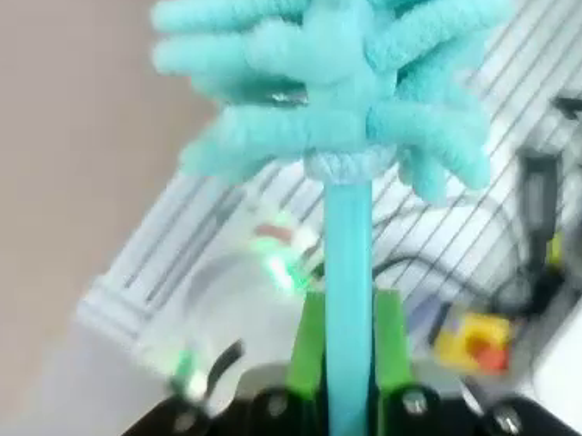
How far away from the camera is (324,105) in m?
0.096

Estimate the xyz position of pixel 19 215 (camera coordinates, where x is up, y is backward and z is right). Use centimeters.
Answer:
(-0.1, -44.2, -23.1)

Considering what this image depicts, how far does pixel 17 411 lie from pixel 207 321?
0.217 metres

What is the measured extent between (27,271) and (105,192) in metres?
0.102

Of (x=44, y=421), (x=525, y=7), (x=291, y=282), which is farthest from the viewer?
(x=44, y=421)

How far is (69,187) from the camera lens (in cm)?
44.6

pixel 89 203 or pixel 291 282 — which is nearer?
pixel 89 203

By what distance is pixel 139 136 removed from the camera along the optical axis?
448mm

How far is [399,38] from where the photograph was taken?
0.095 meters

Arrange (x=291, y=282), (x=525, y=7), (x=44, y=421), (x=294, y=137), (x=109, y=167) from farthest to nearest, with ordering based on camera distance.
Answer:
(x=44, y=421), (x=525, y=7), (x=291, y=282), (x=109, y=167), (x=294, y=137)

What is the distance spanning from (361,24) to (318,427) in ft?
0.279

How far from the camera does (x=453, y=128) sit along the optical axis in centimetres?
10.1

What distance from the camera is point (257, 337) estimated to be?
479mm

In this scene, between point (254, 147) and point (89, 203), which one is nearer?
point (254, 147)

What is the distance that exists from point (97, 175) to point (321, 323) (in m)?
0.358

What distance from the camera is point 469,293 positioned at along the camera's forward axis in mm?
718

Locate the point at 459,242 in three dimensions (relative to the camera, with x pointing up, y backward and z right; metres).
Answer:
(-0.032, -0.702, 0.216)

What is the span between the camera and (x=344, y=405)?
123 mm

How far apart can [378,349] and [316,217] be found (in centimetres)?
52.7

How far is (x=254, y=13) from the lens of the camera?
0.311 ft

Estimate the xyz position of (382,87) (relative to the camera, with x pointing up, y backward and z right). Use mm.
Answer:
(23, -98, 16)

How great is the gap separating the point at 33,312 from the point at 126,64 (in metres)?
0.231
